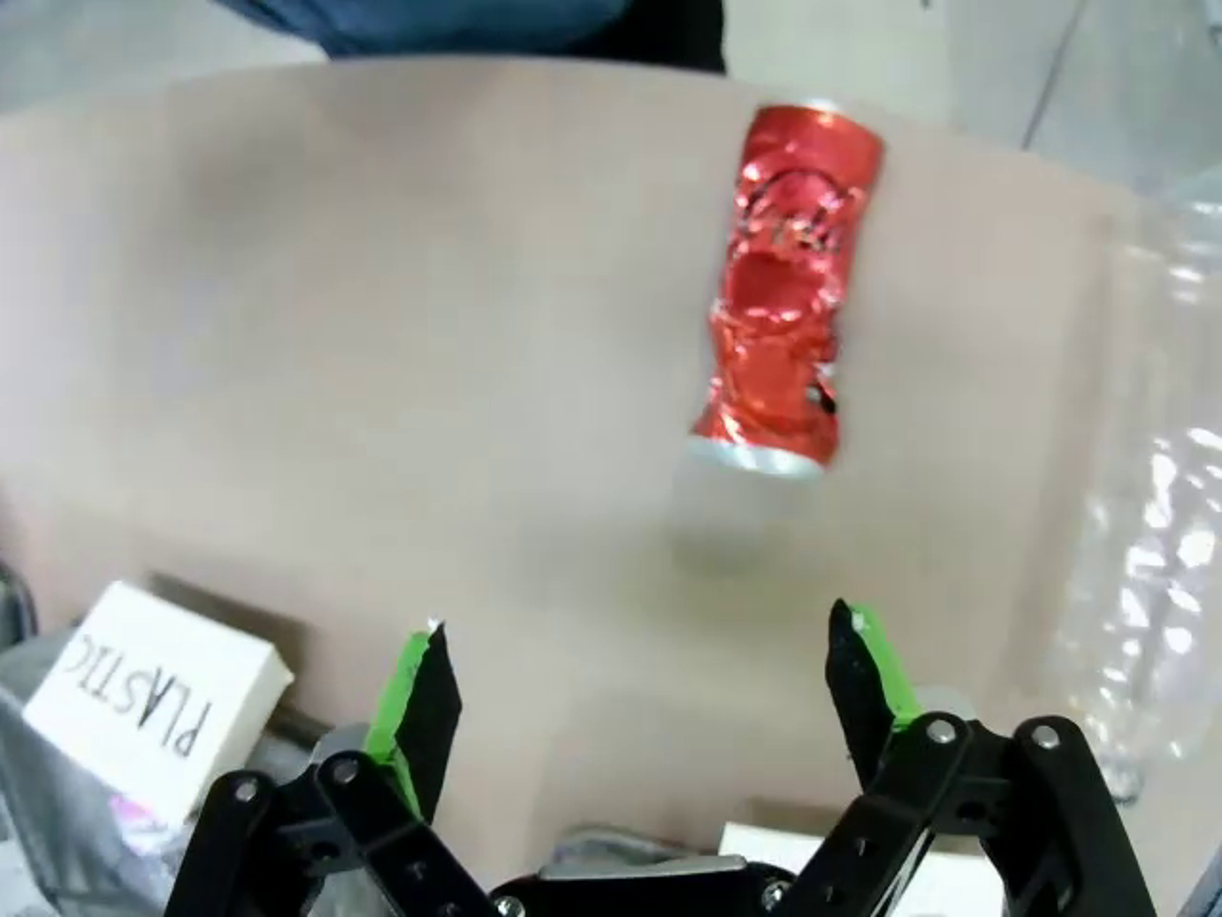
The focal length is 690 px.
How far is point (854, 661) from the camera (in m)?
0.122
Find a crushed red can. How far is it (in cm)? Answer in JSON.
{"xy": [812, 163], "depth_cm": 21.3}
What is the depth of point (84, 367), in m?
0.335
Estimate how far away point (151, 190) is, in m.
0.319
